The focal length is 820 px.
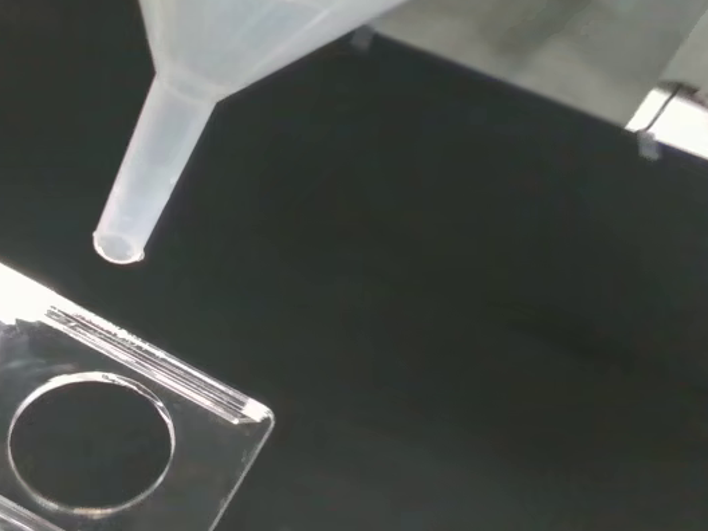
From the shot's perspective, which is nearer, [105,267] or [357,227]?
[105,267]

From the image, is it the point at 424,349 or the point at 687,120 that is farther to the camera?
the point at 687,120

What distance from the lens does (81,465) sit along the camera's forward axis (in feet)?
1.39

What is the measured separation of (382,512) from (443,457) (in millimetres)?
59

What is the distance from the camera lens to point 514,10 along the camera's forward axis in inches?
47.53

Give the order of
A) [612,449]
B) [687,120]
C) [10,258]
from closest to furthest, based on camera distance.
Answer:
[10,258] → [612,449] → [687,120]

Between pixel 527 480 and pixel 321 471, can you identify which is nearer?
pixel 321 471

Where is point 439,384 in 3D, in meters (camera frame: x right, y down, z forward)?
(0.056, 0.078, 0.539)

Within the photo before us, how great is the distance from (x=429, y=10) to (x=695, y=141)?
133.2 cm

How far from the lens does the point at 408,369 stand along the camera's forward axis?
53.9cm

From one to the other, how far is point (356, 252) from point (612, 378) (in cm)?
20.6

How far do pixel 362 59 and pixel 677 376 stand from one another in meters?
0.40

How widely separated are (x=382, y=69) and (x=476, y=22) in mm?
513

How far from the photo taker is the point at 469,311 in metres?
0.60

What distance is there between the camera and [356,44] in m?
0.80

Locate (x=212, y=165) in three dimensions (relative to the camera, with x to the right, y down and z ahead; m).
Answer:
(-0.106, -0.075, 0.616)

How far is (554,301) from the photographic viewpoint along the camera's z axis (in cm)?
63.4

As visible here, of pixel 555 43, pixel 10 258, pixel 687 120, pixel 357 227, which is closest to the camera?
pixel 10 258

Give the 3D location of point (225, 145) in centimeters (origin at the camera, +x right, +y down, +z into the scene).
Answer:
(-10.0, -9.3, 63.7)

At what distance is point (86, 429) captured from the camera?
0.44 meters

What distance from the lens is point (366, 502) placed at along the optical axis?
1.517ft

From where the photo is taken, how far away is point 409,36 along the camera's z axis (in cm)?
128.9

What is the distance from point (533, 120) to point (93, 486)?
56.2 cm
